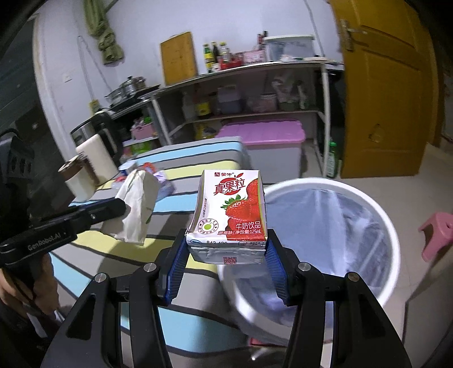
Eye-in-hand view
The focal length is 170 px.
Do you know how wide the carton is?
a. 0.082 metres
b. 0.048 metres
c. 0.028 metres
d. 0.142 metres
b

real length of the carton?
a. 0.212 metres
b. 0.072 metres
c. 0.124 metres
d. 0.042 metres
b

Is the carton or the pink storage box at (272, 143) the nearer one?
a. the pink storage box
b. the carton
b

